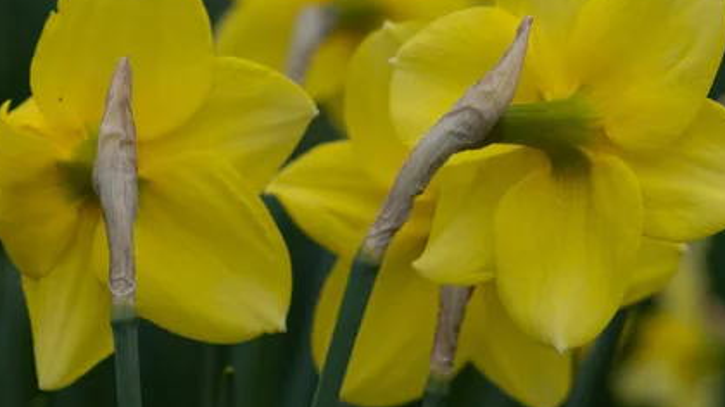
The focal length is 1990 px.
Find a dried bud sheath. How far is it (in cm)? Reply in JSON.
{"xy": [118, 185], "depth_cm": 36.7}
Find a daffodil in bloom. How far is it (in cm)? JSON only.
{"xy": [176, 168], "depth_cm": 39.9}
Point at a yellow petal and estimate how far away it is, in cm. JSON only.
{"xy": [118, 30], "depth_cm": 40.1}
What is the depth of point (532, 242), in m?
0.38
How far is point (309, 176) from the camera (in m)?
0.42
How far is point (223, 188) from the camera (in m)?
0.39
